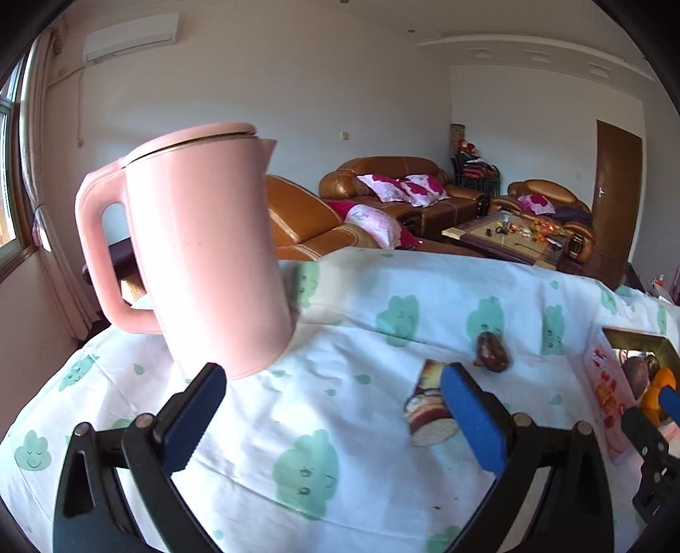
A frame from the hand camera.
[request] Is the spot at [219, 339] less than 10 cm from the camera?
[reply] Nope.
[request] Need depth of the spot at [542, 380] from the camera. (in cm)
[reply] 18
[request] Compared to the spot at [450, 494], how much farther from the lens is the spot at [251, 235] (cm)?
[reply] 8
